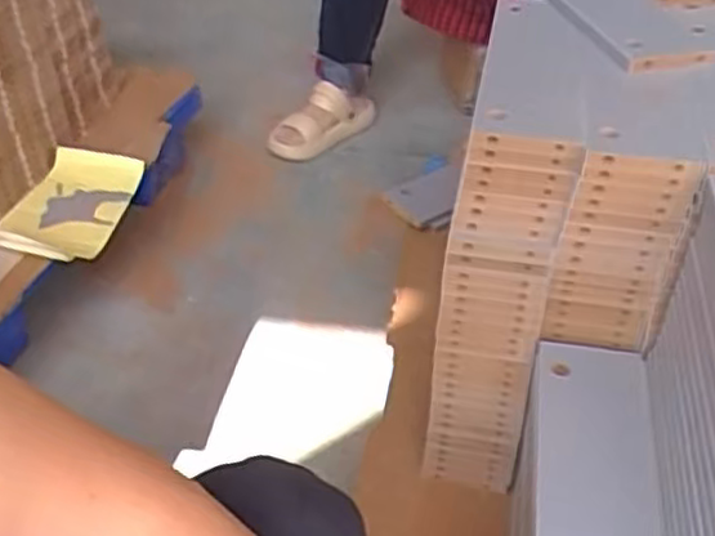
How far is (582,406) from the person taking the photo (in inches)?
27.52

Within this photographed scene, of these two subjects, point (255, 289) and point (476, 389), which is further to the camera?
point (255, 289)

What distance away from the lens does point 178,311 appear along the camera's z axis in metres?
1.212

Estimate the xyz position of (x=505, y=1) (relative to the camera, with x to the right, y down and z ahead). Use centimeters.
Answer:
(13.9, -24.9, 78.8)

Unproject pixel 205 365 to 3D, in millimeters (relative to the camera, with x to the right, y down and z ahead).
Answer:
(-211, 135, 1185)

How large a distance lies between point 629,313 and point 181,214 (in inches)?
37.24

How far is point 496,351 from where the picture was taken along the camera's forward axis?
2.286ft

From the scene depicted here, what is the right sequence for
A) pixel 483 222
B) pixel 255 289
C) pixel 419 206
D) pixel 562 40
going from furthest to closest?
pixel 255 289 → pixel 419 206 → pixel 562 40 → pixel 483 222

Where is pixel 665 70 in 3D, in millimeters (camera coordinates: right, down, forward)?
(245, -158, 667)

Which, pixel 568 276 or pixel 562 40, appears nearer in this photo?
pixel 568 276

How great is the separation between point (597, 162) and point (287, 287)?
78.0 centimetres

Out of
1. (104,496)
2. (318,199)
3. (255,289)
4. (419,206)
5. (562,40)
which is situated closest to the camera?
(104,496)

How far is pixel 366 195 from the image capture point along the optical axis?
141.4cm

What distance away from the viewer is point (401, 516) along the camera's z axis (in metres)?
0.812

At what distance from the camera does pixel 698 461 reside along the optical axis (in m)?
0.665

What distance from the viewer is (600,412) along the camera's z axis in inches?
27.25

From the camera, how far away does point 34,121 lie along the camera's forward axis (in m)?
1.154

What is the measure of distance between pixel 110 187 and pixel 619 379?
0.768 m

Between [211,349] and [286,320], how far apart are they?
0.360ft

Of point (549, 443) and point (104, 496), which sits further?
point (549, 443)

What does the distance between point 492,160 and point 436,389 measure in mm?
227

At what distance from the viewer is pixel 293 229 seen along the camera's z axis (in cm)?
140.1

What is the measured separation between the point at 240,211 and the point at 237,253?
101 mm
